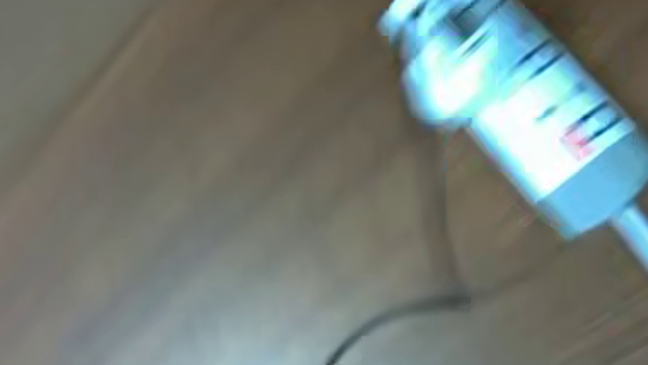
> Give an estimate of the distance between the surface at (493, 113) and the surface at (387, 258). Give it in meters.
About 0.128 meters, straight-line.
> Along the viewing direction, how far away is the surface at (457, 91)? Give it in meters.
Somewhere near 0.328 meters.
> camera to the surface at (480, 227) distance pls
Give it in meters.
0.364 meters.
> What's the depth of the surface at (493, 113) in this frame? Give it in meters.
Maybe 0.342 meters.
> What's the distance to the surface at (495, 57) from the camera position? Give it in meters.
I'd say 0.315 meters.
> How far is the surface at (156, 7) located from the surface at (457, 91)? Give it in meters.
Somewhere around 0.339 meters.
